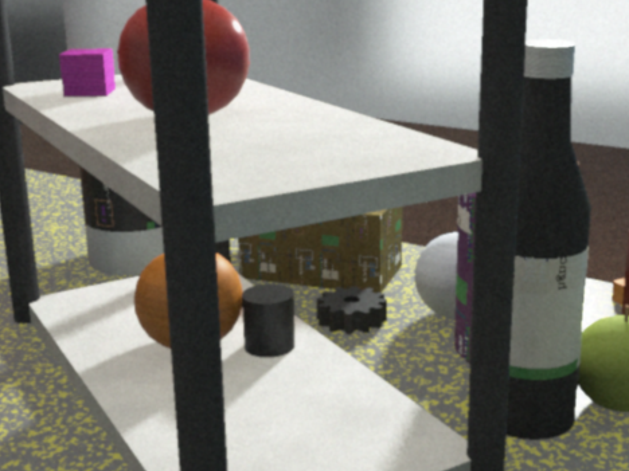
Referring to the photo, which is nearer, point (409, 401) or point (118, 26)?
point (409, 401)

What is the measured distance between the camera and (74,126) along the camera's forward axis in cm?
52.1

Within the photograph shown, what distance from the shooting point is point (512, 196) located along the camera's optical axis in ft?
1.431

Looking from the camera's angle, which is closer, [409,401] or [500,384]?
[500,384]

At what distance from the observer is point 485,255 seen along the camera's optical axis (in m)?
0.446

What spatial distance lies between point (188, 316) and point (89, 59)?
11.66 inches

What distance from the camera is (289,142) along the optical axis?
0.474 meters

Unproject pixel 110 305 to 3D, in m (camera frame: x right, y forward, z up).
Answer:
(-0.156, 0.703, -0.053)

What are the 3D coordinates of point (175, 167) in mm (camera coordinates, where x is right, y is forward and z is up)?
(-53, 348, 26)

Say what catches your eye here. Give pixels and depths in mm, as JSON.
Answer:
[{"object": "cube", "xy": [88, 73], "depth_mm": 607}, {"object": "gear", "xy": [351, 310], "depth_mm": 679}, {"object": "bottle", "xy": [547, 252], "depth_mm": 496}]

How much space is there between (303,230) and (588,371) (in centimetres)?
28.8

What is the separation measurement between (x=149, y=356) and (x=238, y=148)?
212 mm

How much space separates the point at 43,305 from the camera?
0.706 metres

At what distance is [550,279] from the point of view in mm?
501

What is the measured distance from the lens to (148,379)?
0.587m

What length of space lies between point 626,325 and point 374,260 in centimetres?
24.4

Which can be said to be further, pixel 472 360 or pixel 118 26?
pixel 118 26

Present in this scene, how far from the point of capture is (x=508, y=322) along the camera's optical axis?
45.9cm
